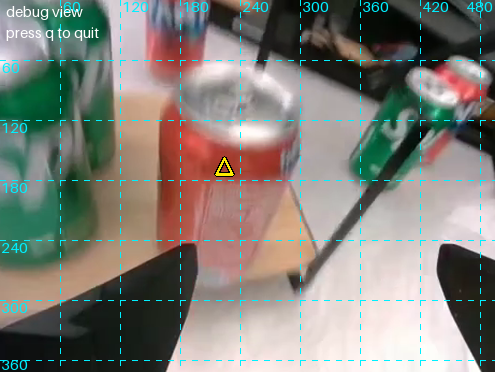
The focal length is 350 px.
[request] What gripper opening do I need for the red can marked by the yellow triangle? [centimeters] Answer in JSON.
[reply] {"result_cm": 5.9}
